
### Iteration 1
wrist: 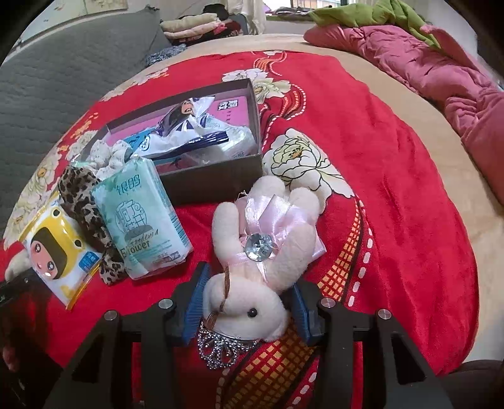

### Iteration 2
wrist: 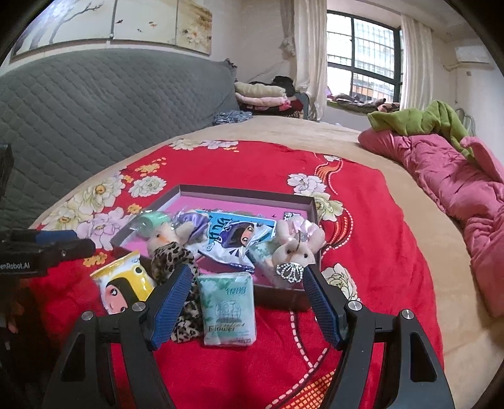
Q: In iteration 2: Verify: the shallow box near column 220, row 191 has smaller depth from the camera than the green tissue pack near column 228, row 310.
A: No
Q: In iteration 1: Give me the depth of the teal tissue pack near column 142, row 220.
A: 111 millimetres
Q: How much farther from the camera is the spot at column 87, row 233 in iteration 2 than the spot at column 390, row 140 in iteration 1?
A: 110 millimetres
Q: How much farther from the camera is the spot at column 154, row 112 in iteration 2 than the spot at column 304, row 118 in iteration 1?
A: 572 millimetres
